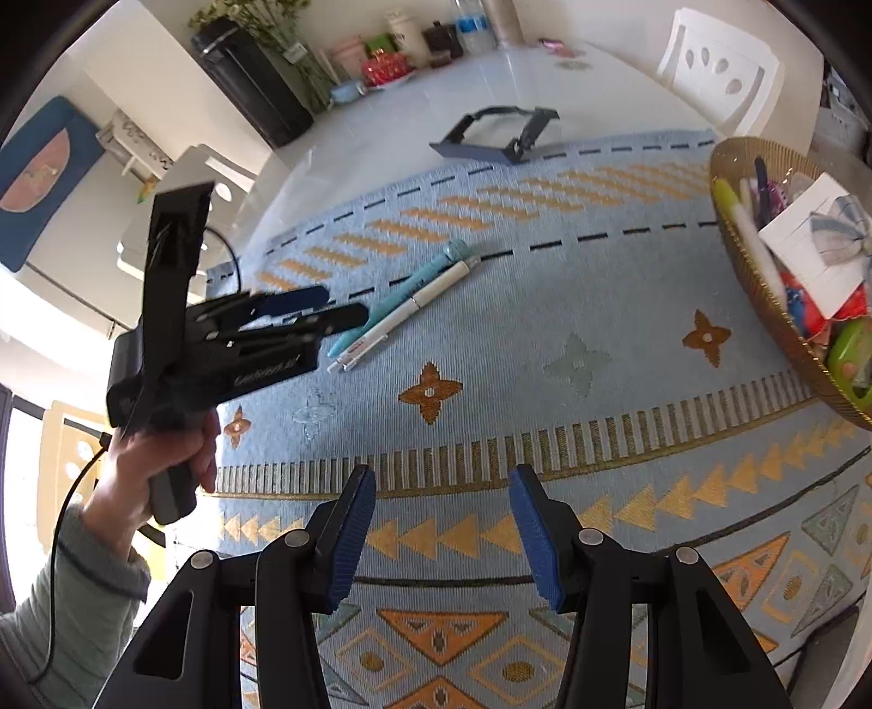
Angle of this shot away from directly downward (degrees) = 32
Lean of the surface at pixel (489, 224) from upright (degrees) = 90
